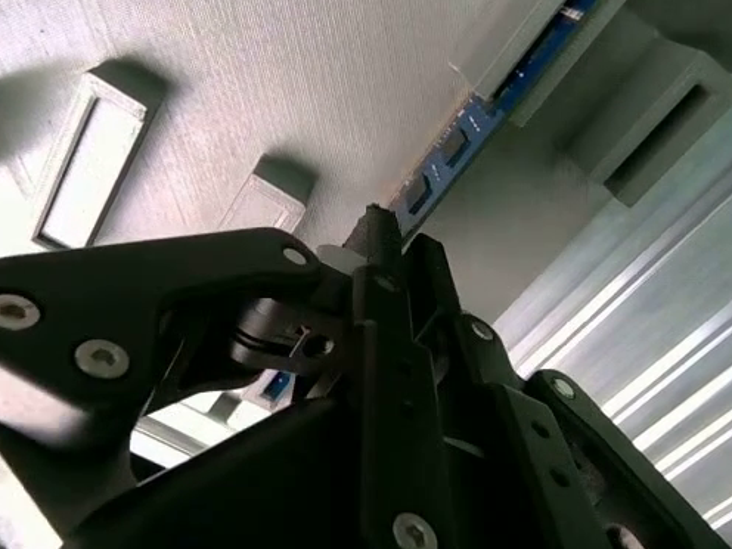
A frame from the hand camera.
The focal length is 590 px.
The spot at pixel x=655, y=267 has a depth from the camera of 19 cm.
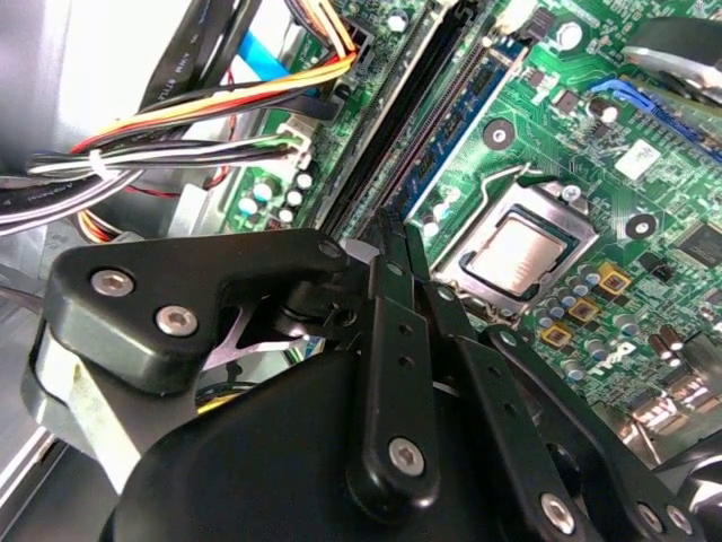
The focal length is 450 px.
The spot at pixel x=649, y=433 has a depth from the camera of 24 cm.
